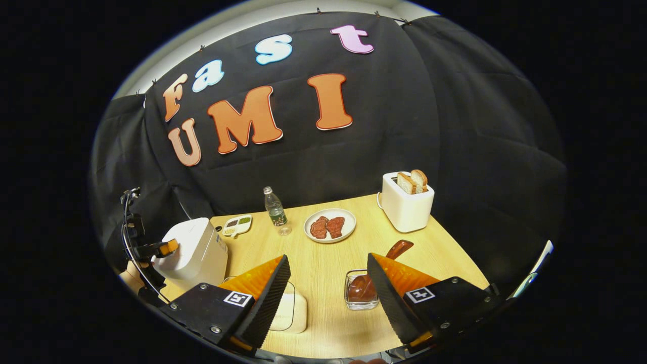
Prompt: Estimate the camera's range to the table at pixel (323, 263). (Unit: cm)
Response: Approximately 42.4 centimetres

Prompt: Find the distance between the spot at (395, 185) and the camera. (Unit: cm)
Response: Approximately 47.7 centimetres

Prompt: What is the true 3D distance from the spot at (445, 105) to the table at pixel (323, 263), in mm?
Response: Approximately 932 millimetres

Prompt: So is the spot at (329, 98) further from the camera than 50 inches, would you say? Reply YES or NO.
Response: NO

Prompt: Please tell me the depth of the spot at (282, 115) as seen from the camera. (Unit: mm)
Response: Approximately 632 millimetres

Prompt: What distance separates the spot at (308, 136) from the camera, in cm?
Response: Approximately 68.5 centimetres

